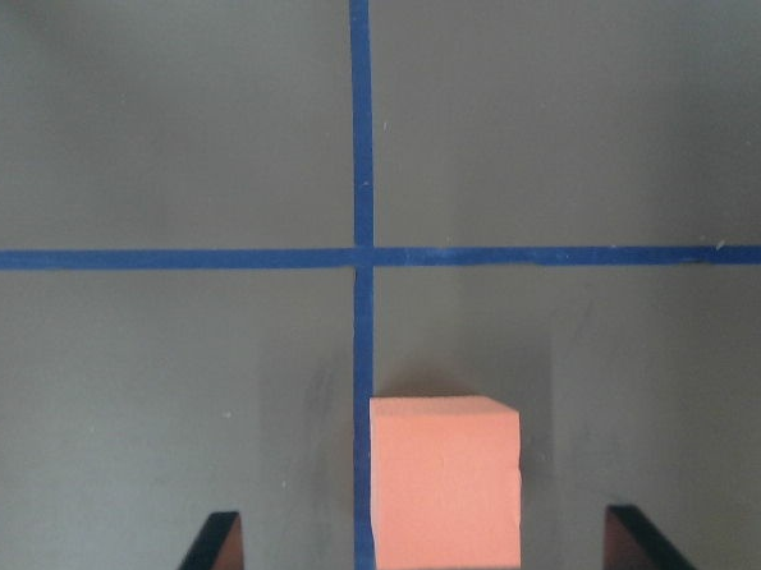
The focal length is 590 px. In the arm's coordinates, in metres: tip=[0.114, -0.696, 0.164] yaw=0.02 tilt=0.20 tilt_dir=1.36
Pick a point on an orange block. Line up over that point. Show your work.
Orange block: pixel (444, 453)
Where the gripper would land: (398, 470)
Offset right in the picture ≈ 0.018 m
Offset up in the picture ≈ 0.007 m
Picture right, in the arm's axes = (cos(yaw), sin(yaw)) = (cos(0.02), sin(0.02)) = (1.000, 0.020)
Picture up, in the arm's axes = (-sin(yaw), cos(yaw)) = (-0.020, 1.000)
Move = offset right × picture right + offset up × picture up = 0.018 × (1.000, 0.020) + 0.007 × (-0.020, 1.000) = (0.018, 0.007) m
Target = tip + move = (0.114, -0.696) + (0.018, 0.007) = (0.132, -0.689) m
Length of the move = √(0.018² + 0.007²) = 0.019 m
Lined up to begin with (within 0.02 m)? 0.019 < 0.02, so yes
